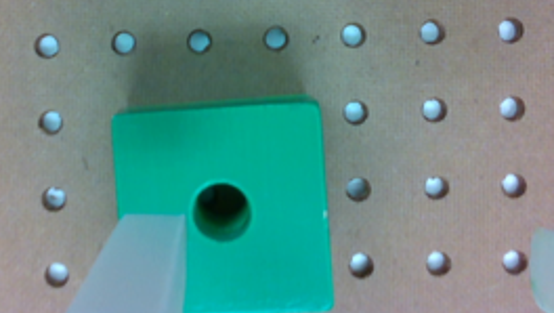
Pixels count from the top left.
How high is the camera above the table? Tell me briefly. It's 0.211 m up.
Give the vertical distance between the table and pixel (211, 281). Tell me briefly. Its height is 0.030 m.
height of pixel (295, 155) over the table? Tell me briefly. Its height is 0.030 m.
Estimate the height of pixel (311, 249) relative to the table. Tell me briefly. Its height is 0.030 m.
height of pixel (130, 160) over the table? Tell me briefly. Its height is 0.030 m.
